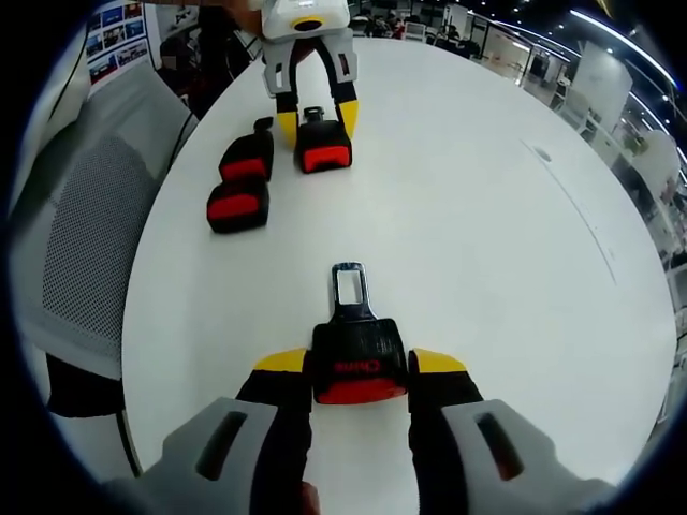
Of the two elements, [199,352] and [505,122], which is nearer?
[199,352]

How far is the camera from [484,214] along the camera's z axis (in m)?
0.199

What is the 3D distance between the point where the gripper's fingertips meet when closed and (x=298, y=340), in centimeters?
3.9

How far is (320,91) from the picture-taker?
0.351 m

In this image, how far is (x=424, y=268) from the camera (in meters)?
0.165

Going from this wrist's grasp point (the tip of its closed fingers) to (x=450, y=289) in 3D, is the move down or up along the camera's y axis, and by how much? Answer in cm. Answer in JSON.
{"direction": "up", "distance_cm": 3.7}

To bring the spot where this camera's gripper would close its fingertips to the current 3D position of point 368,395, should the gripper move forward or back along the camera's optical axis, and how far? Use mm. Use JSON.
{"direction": "back", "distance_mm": 25}

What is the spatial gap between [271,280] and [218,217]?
0.069m

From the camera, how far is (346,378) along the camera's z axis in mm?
101

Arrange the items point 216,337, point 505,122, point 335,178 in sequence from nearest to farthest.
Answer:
point 216,337 → point 335,178 → point 505,122

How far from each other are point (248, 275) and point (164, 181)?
0.729 ft

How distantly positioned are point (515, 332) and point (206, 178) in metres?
0.345

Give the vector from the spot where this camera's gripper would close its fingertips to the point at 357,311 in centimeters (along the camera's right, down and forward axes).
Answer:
(0.0, -2.8, 1.0)

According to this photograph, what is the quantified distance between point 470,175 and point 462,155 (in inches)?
1.78

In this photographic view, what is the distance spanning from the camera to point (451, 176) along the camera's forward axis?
0.744 feet

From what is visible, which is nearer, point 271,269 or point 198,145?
point 271,269

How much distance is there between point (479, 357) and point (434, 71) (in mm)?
709

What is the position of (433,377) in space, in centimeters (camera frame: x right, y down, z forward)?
(3.3, 4.9, 7.8)

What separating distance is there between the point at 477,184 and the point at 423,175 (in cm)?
6.8

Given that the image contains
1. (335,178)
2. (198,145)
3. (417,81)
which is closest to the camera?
(335,178)

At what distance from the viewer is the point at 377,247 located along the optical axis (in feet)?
0.570

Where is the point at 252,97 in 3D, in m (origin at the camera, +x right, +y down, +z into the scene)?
(-0.205, -0.334, 0.360)

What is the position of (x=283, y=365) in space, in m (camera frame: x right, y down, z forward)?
(-0.029, 0.047, 0.087)

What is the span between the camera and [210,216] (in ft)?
0.514

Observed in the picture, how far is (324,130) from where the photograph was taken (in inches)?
8.18

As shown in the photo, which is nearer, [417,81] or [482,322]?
[482,322]

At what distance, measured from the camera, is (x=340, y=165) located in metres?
0.213
